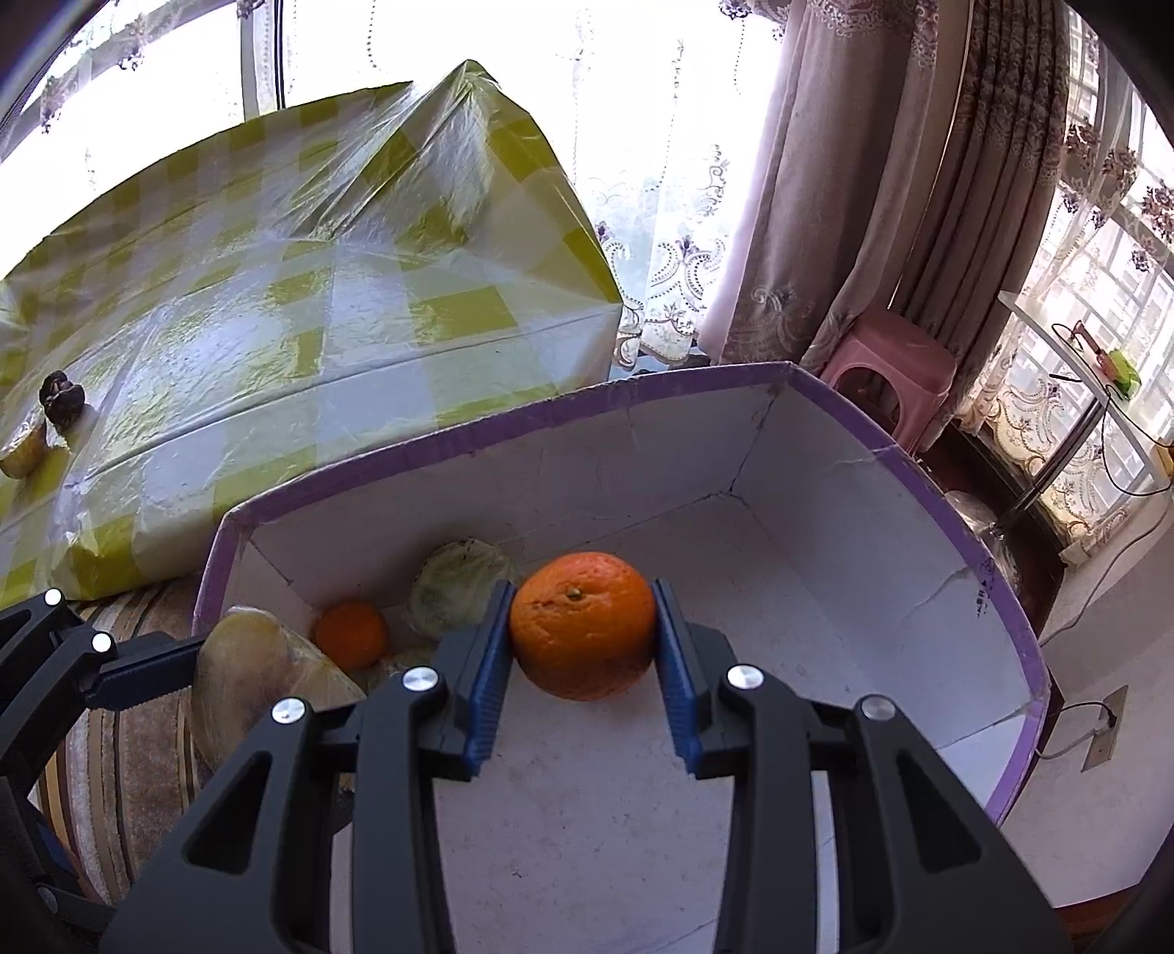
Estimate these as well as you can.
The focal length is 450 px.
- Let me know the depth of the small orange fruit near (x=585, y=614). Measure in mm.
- Roughly 97 mm.
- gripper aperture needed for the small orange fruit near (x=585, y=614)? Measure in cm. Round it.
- About 3 cm.
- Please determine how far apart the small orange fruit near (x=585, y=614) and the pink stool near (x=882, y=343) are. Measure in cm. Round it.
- Roughly 103 cm in a straight line.
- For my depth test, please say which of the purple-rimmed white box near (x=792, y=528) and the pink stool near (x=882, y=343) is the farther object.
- Looks like the pink stool.
